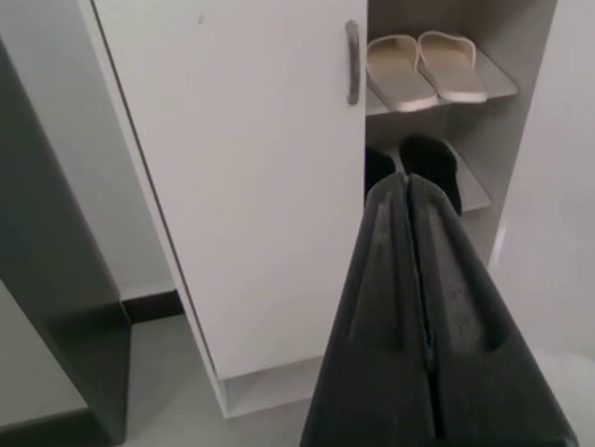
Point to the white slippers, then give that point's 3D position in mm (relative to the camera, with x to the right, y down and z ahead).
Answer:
[437, 67], at (196, -217, 700)

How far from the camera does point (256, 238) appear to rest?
695 millimetres

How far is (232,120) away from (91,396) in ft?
1.79

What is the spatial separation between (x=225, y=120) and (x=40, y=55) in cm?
37.1

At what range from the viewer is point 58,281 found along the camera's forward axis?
0.81 metres

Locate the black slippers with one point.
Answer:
[433, 165]

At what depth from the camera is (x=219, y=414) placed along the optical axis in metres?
1.00

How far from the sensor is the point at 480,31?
30.18 inches

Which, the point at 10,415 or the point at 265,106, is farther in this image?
the point at 10,415

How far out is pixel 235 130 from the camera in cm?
57.9

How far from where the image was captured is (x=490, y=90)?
69.1 centimetres

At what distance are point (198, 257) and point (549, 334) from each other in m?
0.60

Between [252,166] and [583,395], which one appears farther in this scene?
[583,395]

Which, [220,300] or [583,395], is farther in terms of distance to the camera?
[583,395]

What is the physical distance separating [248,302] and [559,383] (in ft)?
2.12

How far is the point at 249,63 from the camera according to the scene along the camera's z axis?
532 mm

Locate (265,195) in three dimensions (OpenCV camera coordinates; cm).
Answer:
(-3.7, -3.4, 64.8)

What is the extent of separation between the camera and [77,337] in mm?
849

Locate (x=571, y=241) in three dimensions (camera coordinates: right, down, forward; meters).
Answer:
(0.407, 0.028, 0.722)
